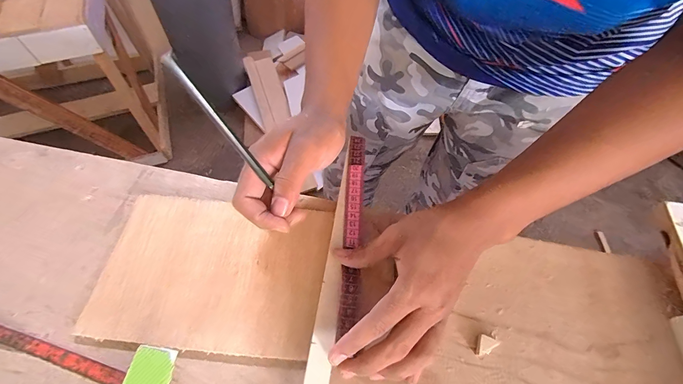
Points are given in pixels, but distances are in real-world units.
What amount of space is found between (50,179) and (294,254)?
29.9 centimetres

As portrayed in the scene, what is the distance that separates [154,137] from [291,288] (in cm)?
124.8

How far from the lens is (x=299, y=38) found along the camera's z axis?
160.0 centimetres

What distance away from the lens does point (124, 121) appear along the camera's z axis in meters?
1.286

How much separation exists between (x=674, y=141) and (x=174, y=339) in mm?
446

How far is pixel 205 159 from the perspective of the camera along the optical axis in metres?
1.358

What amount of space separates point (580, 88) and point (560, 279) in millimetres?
247

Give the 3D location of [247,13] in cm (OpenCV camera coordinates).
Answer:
(-49.3, -93.4, 164.9)

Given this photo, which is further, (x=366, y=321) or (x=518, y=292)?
(x=518, y=292)

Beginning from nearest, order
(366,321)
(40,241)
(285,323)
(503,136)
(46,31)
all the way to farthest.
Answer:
(366,321) < (285,323) < (40,241) < (503,136) < (46,31)

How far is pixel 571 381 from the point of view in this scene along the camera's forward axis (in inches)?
10.85

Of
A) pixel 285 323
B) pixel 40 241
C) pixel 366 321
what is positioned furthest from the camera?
pixel 40 241

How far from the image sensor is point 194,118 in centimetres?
138.4

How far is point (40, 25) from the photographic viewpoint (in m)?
0.776

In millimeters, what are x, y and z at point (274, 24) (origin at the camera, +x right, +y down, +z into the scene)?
(-356, -886, 1664)

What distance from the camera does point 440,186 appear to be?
0.629m

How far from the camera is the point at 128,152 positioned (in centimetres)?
124.1

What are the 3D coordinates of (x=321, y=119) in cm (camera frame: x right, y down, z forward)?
(-1.8, -6.5, 28.3)

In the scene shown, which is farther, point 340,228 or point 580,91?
point 580,91

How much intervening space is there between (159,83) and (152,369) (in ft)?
4.866

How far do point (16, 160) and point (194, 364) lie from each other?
334 mm

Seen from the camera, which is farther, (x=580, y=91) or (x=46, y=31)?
(x=46, y=31)

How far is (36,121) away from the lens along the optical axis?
1.379m
